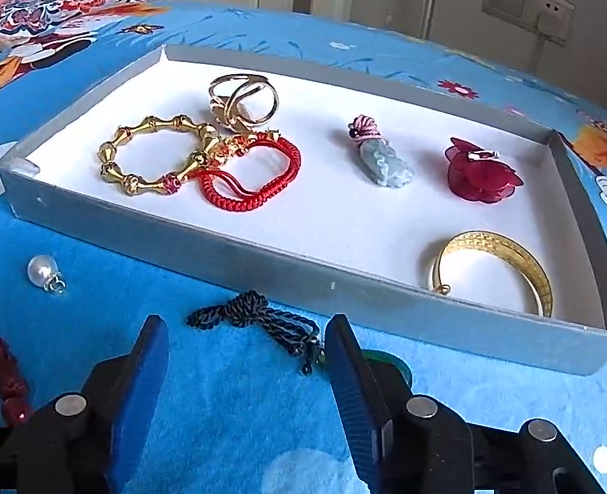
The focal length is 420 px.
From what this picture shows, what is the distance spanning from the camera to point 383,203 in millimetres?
208

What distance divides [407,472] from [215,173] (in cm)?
16.3

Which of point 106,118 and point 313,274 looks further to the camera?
point 106,118

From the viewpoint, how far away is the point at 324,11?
0.724 meters

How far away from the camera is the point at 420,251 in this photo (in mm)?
188

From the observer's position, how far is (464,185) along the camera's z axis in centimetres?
21.2

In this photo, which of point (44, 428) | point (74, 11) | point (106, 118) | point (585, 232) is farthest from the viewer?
point (74, 11)

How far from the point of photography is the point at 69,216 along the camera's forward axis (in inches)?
6.19

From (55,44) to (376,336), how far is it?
41.6 cm

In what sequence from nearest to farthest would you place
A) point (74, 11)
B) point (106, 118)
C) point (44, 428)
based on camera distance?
point (44, 428), point (106, 118), point (74, 11)

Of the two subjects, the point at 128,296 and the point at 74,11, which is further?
the point at 74,11

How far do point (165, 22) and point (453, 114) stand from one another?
32.3cm

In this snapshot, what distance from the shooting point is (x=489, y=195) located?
20.9cm

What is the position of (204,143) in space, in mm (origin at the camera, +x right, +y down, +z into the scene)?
(-52, -54, 210)

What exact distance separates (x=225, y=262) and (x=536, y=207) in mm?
188

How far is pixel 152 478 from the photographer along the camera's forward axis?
108mm

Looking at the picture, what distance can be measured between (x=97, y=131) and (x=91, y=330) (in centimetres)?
13.1

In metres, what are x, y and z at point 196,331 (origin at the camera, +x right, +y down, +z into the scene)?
(-0.039, 0.031, 0.148)

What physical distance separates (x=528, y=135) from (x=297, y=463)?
0.812 ft

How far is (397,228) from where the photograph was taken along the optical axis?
0.198 meters

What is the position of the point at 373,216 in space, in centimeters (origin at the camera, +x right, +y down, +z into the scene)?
(3.5, -1.5, 20.1)

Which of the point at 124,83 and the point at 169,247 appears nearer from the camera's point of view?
the point at 169,247

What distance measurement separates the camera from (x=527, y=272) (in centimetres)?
18.0
